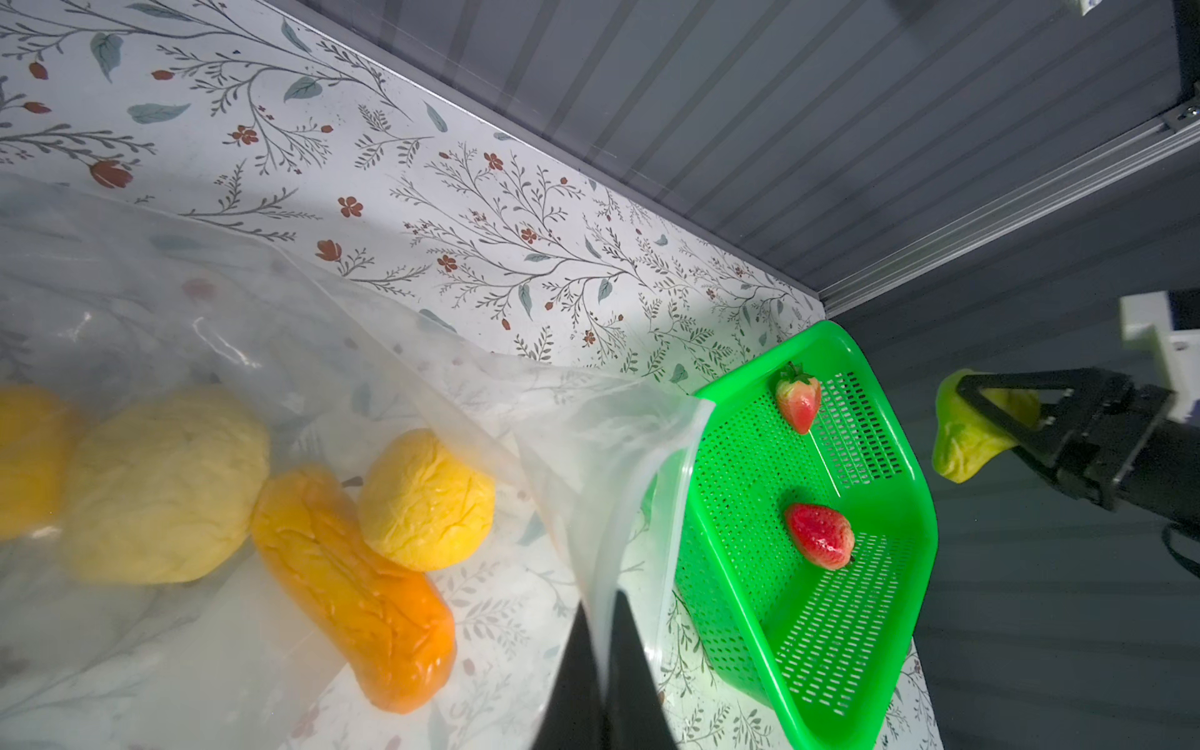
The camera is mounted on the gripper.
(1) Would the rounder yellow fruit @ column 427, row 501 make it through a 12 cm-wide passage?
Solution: Yes
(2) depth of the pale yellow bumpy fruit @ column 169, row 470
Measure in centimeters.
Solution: 16.5 cm
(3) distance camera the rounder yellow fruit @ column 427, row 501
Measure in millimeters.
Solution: 179 mm
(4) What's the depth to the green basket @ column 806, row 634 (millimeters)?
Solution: 397 mm
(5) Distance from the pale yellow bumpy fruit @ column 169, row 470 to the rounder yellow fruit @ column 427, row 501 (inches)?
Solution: 3.9 in
